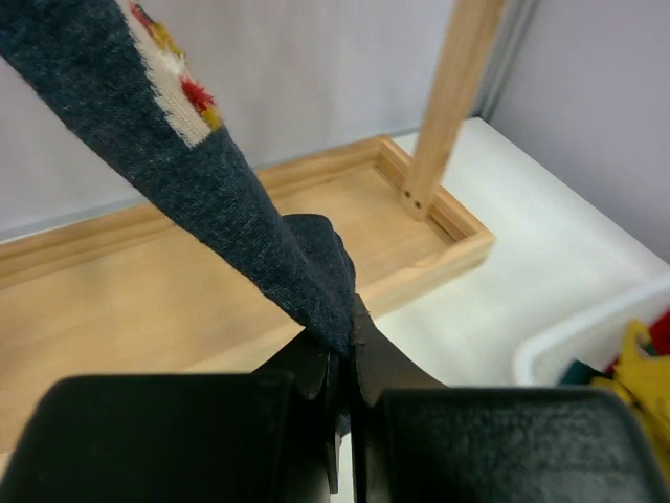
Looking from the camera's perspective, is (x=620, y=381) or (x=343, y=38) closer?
(x=620, y=381)

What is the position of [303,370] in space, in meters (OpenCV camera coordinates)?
(-0.007, 0.024, 0.082)

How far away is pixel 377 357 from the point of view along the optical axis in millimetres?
89

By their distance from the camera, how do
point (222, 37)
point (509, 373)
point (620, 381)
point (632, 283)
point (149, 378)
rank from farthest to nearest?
point (632, 283) > point (222, 37) > point (509, 373) > point (620, 381) > point (149, 378)

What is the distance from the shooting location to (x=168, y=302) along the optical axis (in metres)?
0.44

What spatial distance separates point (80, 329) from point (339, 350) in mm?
417

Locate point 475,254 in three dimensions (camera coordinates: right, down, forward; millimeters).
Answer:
(162, 2, 489)

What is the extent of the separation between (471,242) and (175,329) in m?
0.34

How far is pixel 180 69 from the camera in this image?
0.07 metres

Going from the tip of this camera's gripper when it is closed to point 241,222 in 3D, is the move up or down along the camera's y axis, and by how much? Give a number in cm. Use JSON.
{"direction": "up", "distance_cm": 2.5}

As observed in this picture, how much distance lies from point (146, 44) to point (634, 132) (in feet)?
2.33

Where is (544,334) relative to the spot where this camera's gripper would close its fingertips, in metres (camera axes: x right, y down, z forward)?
(0.172, 0.051, 0.194)

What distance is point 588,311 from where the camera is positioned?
36.2 centimetres

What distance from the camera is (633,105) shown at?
1.900ft

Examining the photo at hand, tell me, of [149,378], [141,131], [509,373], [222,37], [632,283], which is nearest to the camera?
[149,378]

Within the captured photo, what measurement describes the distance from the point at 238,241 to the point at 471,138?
2.345ft

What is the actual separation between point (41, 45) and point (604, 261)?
2.077 ft

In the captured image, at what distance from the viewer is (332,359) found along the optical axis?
0.299 ft

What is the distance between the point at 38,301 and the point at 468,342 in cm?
46.4

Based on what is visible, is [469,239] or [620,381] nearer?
[620,381]

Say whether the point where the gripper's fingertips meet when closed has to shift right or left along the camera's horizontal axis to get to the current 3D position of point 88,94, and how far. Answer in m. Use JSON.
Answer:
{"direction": "left", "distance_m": 0.041}

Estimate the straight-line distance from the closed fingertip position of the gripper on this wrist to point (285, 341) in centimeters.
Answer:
24.4

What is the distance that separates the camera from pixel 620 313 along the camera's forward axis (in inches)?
14.65

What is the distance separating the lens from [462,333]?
1.491 feet

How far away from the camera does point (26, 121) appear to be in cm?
44.1

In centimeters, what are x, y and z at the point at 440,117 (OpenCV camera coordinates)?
(11.1, -15.0, 45.5)

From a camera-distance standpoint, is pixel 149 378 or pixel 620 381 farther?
pixel 620 381
